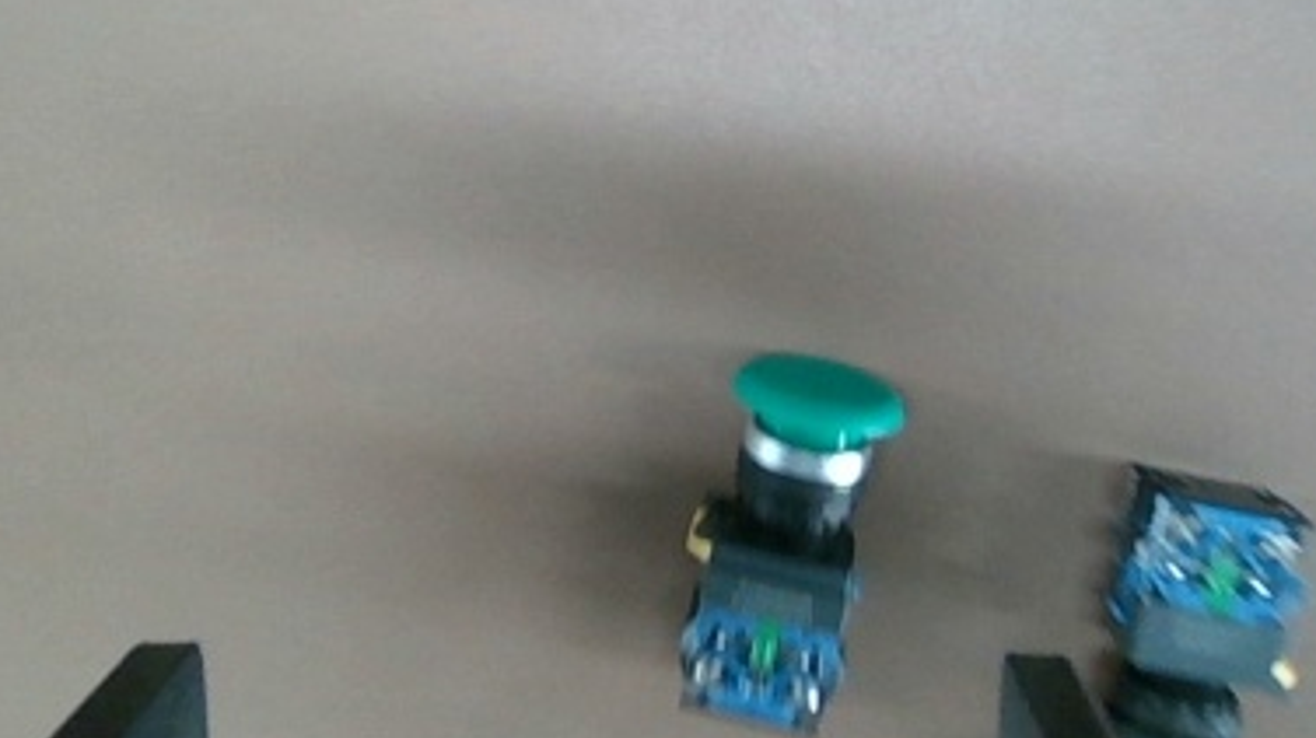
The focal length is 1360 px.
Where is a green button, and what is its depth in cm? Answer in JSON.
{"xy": [810, 400], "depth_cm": 29.3}
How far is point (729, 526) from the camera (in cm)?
30.8
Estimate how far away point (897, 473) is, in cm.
32.3
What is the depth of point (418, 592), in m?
0.34
